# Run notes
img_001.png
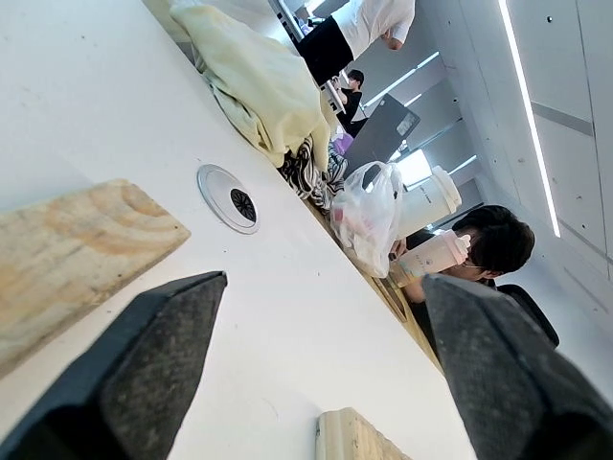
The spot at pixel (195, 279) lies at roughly 82mm from the camera.
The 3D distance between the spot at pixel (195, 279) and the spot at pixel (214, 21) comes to 343mm.
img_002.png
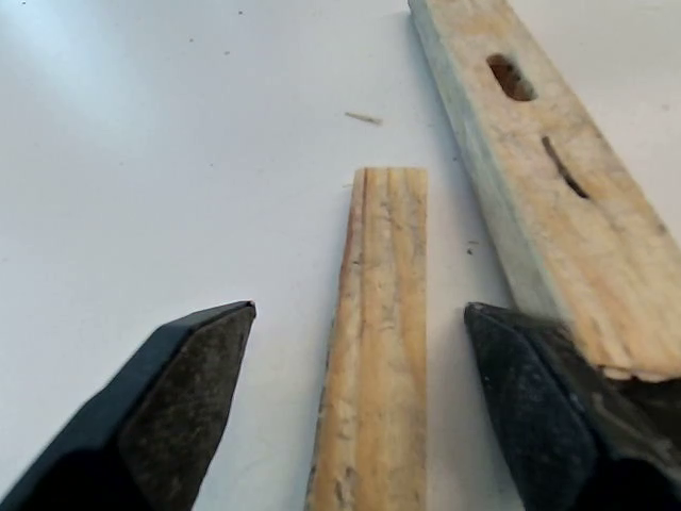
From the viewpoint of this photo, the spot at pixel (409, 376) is 81mm away.
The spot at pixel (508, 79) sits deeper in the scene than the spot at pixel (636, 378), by 58mm.
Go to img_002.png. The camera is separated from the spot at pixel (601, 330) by 71mm.
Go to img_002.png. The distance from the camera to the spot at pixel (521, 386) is 65mm.
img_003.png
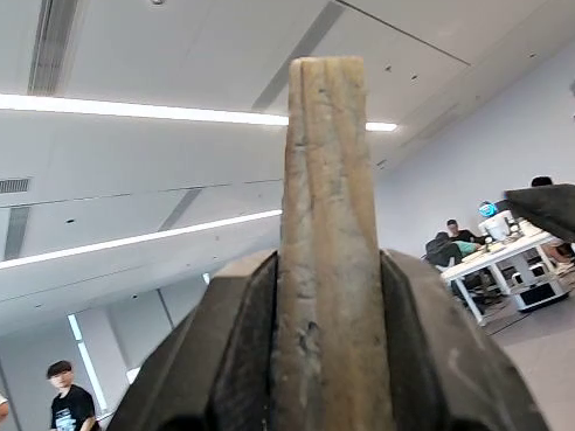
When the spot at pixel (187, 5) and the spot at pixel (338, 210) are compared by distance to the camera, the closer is the spot at pixel (338, 210).
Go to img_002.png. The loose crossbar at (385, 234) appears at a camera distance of 101mm.
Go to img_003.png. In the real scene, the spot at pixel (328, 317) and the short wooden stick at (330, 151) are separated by 49mm, point to point.
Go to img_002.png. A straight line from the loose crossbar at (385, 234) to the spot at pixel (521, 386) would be 56mm long.
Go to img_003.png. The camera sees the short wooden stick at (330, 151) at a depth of 105mm.
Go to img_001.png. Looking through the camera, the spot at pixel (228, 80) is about 309mm away.
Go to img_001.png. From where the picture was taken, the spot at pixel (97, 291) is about 102mm away.
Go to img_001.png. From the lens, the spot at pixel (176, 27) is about 304mm away.
